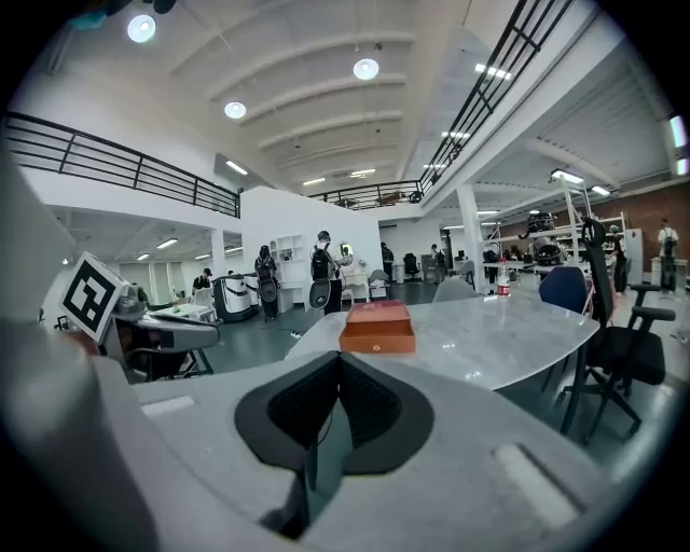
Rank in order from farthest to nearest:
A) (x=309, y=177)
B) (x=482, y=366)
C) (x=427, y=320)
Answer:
(x=309, y=177) → (x=427, y=320) → (x=482, y=366)

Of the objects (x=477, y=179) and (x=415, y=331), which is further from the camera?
(x=477, y=179)

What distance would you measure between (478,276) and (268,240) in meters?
5.016

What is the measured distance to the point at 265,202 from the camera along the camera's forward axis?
420.5cm

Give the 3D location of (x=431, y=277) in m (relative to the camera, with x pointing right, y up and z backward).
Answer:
(3.391, -0.180, -5.695)

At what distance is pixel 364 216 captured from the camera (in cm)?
385.3

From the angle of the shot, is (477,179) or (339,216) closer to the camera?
(477,179)

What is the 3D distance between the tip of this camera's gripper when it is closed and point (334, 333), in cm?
60.1

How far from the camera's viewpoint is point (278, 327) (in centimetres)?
287.9

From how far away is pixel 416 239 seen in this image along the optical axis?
18.891ft

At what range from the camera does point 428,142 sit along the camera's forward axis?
4.787m

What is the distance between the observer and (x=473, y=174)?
6.969 feet

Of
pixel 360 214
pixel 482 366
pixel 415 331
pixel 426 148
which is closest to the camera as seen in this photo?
pixel 482 366

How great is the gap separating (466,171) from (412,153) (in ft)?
12.178

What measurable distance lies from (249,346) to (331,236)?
2949mm

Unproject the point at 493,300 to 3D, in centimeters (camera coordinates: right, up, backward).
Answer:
(83.8, -15.2, -70.5)

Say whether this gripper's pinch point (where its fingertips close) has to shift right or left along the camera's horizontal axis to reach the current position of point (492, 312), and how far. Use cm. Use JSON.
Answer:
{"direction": "right", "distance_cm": 68.5}

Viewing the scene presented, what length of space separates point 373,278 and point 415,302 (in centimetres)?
108.4

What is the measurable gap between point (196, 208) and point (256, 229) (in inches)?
66.11

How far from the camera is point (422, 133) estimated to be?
3868mm

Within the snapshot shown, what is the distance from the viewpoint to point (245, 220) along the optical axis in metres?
4.369

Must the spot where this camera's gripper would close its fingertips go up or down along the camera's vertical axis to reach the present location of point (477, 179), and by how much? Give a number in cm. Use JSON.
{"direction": "up", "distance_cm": 182.0}

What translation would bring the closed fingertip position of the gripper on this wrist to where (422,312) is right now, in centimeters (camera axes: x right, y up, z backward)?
(41.7, -14.8, -66.6)

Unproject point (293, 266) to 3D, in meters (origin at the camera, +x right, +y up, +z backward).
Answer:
(-1.237, 0.155, -4.086)

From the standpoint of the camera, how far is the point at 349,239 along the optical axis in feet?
12.866

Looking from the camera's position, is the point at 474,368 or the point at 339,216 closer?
the point at 474,368

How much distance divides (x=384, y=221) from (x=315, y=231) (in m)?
2.622
